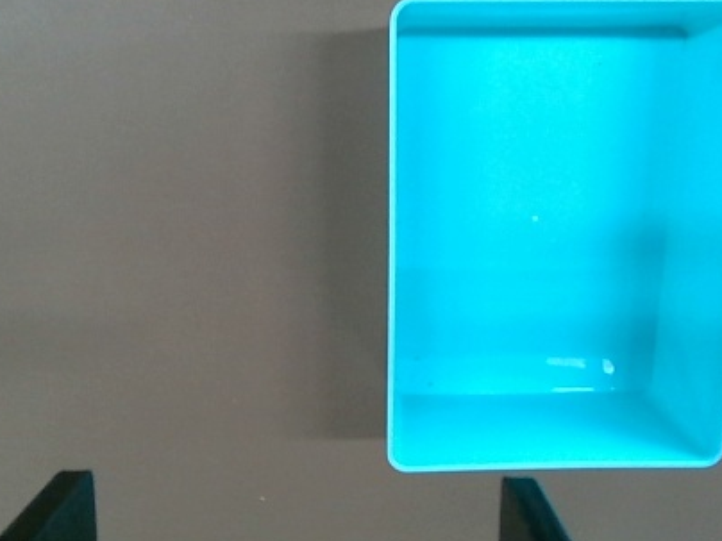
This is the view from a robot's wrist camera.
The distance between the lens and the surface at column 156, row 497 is 61cm.
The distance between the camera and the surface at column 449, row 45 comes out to 52cm.
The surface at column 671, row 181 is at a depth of 55cm.
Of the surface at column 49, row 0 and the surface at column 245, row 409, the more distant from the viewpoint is the surface at column 245, row 409.
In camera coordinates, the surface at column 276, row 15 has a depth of 51cm.
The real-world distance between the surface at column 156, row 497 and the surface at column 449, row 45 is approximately 45cm.
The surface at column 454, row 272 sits 57cm from the camera.
